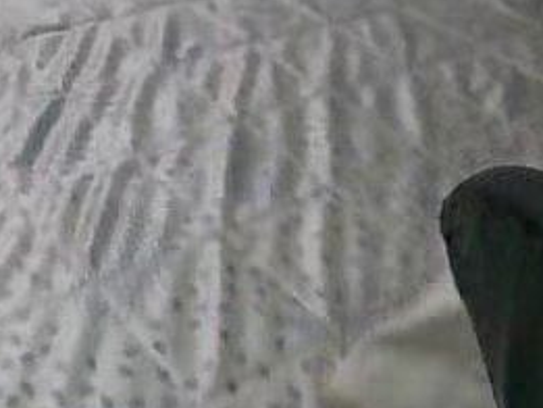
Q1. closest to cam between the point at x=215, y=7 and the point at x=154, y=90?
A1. the point at x=154, y=90

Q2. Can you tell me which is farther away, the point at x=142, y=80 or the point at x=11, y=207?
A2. It would be the point at x=142, y=80.

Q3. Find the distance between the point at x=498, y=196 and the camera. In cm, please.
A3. Maybe 9.9 centimetres.

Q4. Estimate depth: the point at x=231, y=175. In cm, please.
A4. The point at x=231, y=175 sits about 59.4 centimetres away.

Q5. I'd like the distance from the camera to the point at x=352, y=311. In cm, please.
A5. The camera is 50.9 centimetres from the point at x=352, y=311.

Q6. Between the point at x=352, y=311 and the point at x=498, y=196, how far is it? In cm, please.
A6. It's about 41.6 centimetres.

